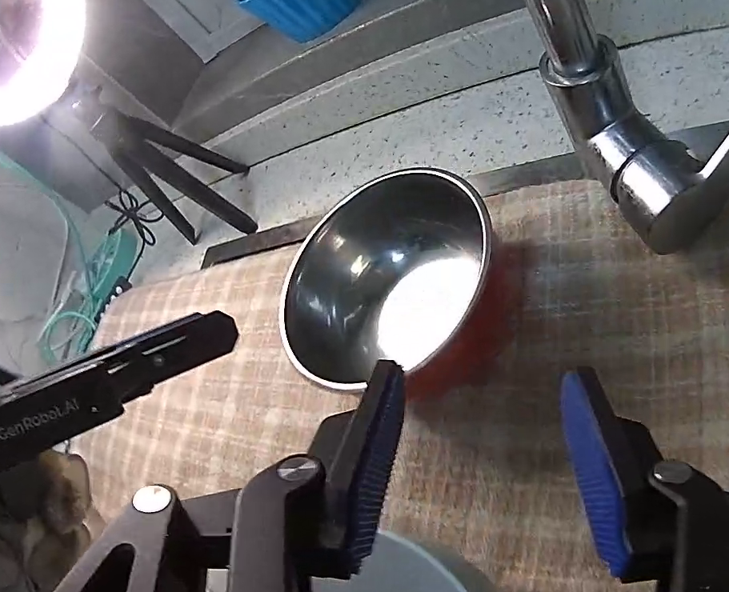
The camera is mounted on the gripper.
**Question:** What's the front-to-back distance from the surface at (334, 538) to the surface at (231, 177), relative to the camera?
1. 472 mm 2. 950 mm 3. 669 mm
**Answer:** 1. 472 mm

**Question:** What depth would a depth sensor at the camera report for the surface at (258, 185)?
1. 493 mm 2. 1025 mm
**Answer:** 1. 493 mm

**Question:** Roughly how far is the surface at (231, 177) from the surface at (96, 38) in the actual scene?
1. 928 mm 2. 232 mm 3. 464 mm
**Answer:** 2. 232 mm

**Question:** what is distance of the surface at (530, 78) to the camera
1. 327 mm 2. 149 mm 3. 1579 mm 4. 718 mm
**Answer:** 1. 327 mm

